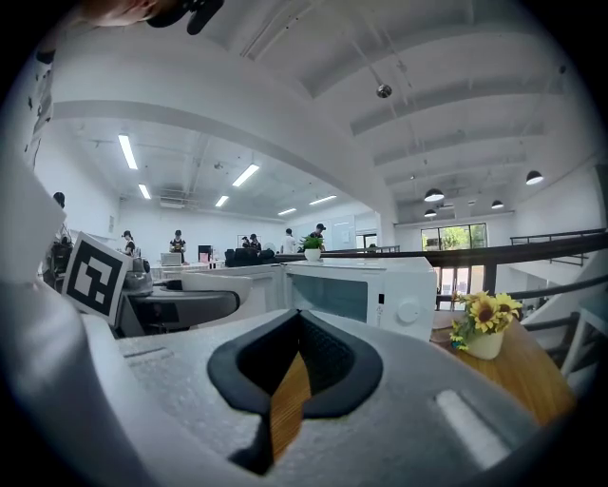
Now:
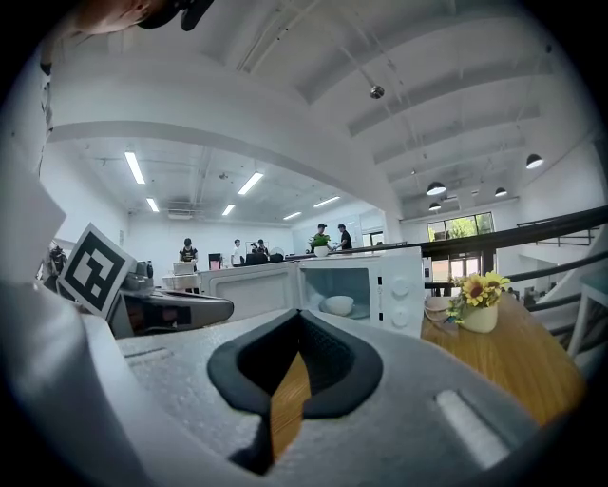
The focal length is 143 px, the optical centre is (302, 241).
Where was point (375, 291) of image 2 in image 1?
[374, 310]
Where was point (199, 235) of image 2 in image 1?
[190, 225]
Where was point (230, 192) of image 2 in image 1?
[224, 183]
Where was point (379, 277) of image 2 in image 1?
[381, 294]
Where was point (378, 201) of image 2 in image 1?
[375, 203]
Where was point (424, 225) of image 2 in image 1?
[418, 231]
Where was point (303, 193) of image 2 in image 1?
[299, 190]
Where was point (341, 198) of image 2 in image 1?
[337, 197]
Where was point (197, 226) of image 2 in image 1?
[188, 216]
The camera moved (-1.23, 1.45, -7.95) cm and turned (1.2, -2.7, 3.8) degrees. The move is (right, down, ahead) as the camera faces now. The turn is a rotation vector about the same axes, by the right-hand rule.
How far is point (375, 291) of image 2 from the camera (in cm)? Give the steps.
In image 1: (374, 310)
Lens distortion: too large to triangulate
Depth ≈ 36.2 cm
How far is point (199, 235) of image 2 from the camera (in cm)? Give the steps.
In image 1: (190, 225)
Lens distortion: too large to triangulate
Depth ≈ 453.4 cm
